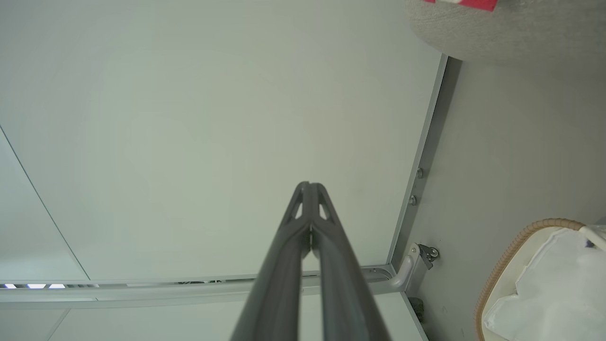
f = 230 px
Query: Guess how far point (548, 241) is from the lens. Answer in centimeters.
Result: 31.4 cm
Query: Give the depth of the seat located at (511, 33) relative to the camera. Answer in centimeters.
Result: 17.9 cm
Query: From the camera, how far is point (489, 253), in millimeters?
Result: 538 mm
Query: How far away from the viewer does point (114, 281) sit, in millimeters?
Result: 830 mm
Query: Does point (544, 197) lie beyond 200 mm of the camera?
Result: Yes
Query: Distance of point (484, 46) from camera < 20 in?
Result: Yes
